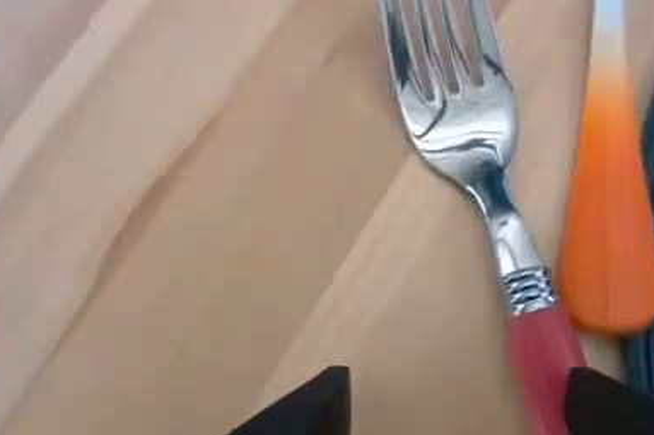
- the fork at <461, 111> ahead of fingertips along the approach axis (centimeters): 5
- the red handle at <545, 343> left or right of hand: right
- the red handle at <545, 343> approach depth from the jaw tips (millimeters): 16
